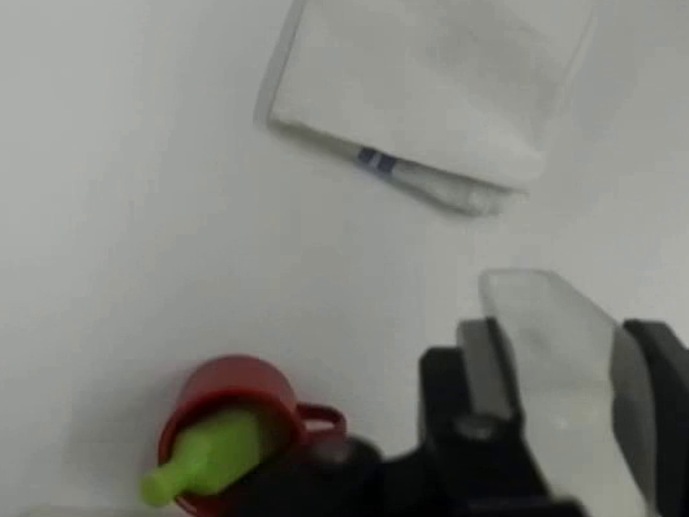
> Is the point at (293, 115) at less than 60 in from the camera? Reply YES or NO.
YES
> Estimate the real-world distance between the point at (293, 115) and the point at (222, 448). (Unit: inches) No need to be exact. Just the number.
8
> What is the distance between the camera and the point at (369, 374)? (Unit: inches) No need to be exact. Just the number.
25
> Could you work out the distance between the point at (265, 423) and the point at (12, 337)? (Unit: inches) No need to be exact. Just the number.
7
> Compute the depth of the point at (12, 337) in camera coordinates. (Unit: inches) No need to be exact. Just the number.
24
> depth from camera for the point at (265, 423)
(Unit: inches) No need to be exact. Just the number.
23
